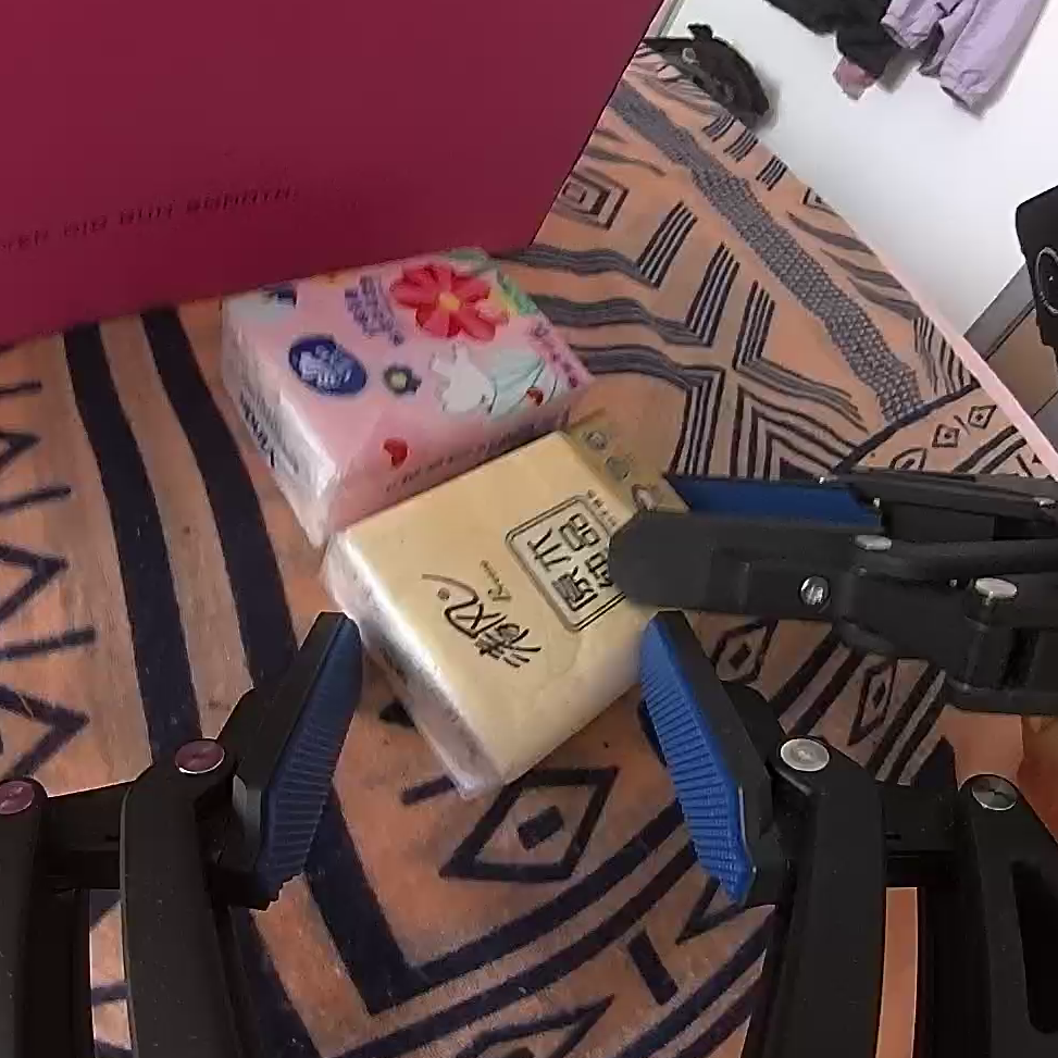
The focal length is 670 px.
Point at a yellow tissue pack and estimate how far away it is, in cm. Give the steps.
Position in the image: (502, 617)
Edge pixels: (442, 484), (593, 719)
Size in the image = sqrt((593 - 442)^2 + (719 - 484)^2) = 279 px
True size: about 5.2 cm
Distance = focal length * true size / size in the image = 670 * 5.2 / 279 = 12.5 cm
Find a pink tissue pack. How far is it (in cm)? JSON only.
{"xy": [408, 366], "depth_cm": 13.8}
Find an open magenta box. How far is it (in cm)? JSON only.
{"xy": [109, 127], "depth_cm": 10.6}
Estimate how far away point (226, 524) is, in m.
0.131
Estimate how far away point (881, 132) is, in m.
1.225
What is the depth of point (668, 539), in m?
0.121
